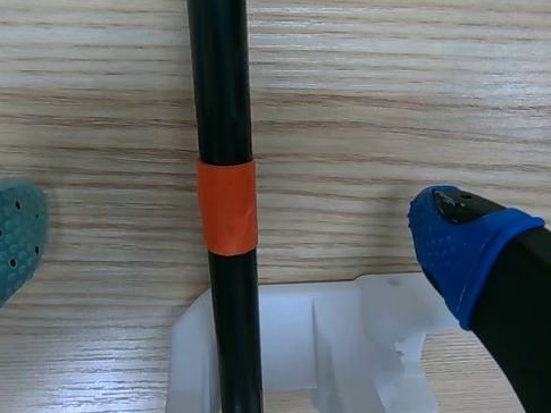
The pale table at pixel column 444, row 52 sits 11.9 cm from the camera.
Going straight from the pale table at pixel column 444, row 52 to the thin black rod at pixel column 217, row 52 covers 6.9 cm.
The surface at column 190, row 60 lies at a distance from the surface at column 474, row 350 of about 15.0 cm.
